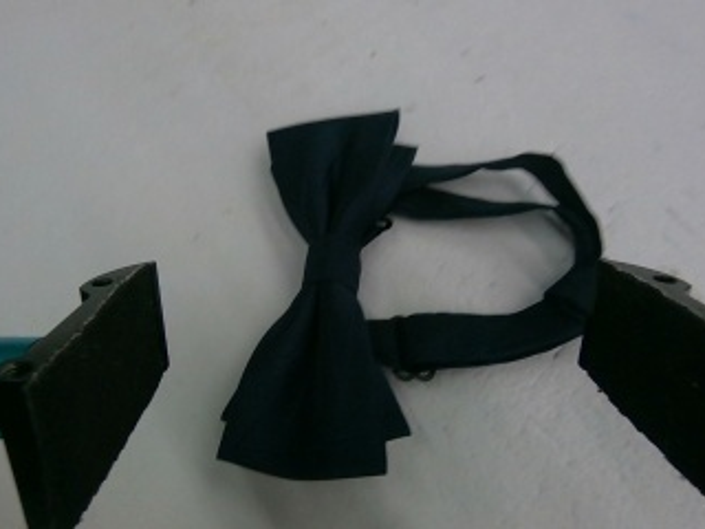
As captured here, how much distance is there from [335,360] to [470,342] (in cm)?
4.2

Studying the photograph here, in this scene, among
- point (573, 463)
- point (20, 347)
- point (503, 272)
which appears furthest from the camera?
point (503, 272)

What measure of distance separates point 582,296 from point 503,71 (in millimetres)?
101

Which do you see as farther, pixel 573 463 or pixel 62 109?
pixel 62 109

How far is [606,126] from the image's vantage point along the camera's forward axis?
0.187m

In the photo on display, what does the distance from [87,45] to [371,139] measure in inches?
5.30

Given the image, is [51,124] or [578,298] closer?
[578,298]

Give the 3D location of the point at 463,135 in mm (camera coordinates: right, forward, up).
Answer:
(42, 184, 49)

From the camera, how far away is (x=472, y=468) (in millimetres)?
140

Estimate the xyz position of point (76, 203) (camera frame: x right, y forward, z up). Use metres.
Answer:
(-0.101, 0.168, 0.022)

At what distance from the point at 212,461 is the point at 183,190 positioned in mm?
94

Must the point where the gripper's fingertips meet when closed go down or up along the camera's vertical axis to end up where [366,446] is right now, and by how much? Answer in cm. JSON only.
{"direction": "down", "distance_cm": 3.9}

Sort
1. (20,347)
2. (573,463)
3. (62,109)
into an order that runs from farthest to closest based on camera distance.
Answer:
1. (62,109)
2. (573,463)
3. (20,347)

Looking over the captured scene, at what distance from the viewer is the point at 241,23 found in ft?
0.667

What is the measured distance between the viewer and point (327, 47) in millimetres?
199

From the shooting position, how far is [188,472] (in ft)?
0.449

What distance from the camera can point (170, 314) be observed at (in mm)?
154

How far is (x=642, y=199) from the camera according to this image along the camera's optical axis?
0.576ft

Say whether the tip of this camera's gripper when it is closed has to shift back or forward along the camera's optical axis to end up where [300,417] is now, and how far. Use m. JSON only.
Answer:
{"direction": "forward", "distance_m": 0.018}

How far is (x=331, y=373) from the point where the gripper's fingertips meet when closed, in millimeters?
26

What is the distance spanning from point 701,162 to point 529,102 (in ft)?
0.211

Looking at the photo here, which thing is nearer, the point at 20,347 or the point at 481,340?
the point at 20,347

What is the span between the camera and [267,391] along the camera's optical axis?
13.0 centimetres

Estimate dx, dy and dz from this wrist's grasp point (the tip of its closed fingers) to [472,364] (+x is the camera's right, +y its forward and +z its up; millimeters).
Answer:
(34, 31, -21)

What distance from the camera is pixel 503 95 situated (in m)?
0.192

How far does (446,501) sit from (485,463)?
16 millimetres

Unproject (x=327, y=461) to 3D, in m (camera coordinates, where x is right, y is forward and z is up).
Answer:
(-0.007, 0.125, -0.052)
